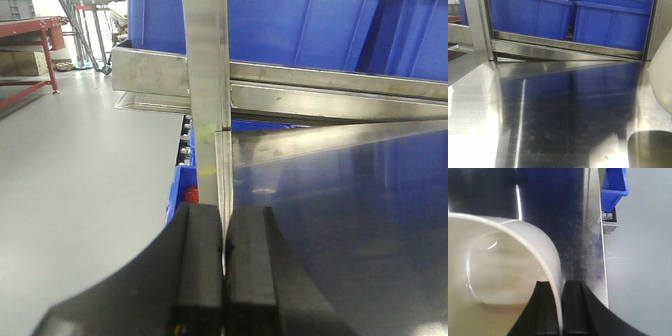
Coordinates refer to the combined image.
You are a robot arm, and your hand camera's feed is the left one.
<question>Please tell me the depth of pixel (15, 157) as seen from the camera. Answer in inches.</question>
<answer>Approximately 79.4 inches.</answer>
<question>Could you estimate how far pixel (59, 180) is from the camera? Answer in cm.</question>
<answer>Approximately 173.4 centimetres.</answer>
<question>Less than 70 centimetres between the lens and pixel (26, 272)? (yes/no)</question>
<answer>No.</answer>
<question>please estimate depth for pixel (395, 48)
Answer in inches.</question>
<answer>Approximately 24.8 inches.</answer>
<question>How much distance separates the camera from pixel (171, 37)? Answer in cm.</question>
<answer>Approximately 62.0 centimetres.</answer>
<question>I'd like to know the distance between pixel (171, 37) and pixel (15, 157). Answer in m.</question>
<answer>Approximately 1.783 metres.</answer>
